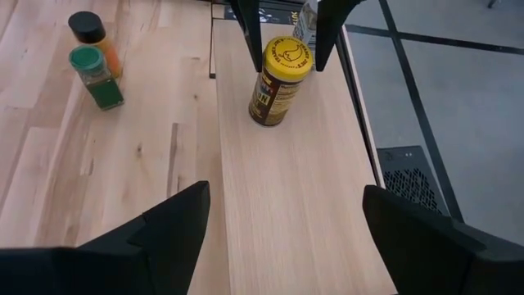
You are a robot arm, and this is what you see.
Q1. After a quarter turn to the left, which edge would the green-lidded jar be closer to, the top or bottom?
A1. bottom

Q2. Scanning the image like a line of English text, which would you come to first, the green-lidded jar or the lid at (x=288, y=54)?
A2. the green-lidded jar

